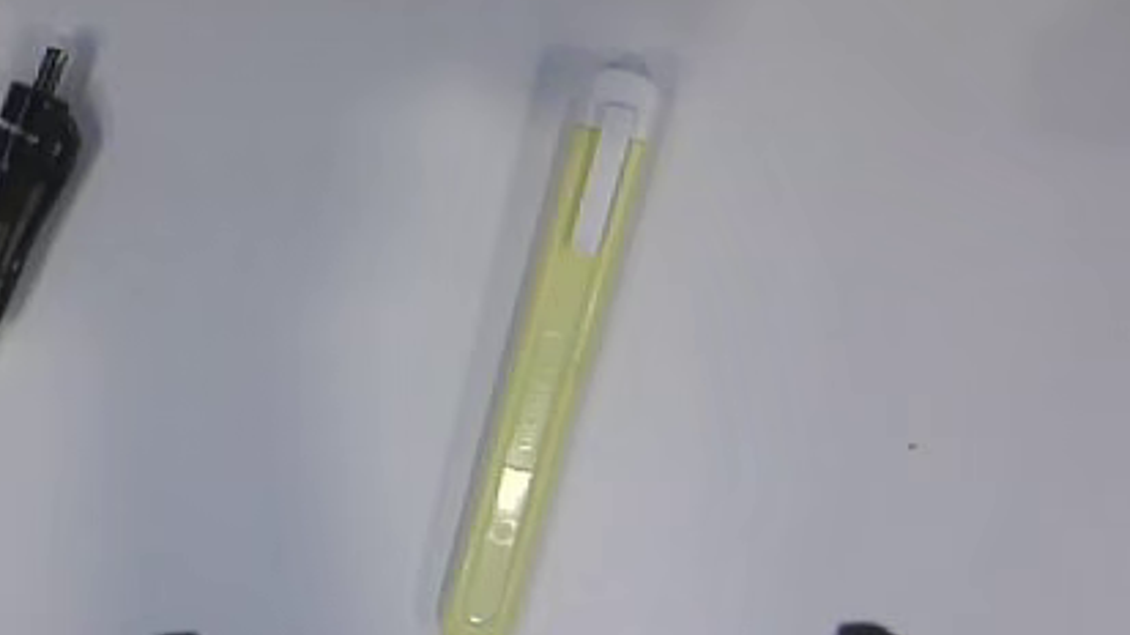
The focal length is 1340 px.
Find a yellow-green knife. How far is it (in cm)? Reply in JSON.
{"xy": [603, 165], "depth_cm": 26.5}
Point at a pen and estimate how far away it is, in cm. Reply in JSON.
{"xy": [36, 143], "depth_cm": 26.4}
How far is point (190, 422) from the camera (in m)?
0.285
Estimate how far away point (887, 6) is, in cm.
27.2
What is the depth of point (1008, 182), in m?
0.280
